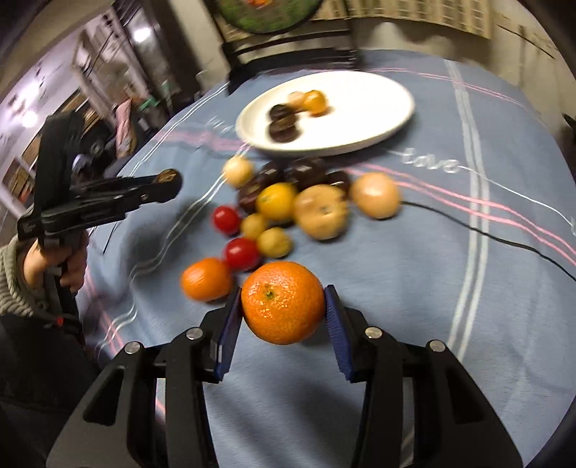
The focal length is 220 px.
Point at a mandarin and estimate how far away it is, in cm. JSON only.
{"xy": [283, 304], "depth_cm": 9.8}
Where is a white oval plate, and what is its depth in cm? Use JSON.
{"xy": [360, 119], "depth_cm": 26.3}
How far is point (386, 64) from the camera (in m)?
0.356
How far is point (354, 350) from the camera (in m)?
0.068
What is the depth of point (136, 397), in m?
0.041
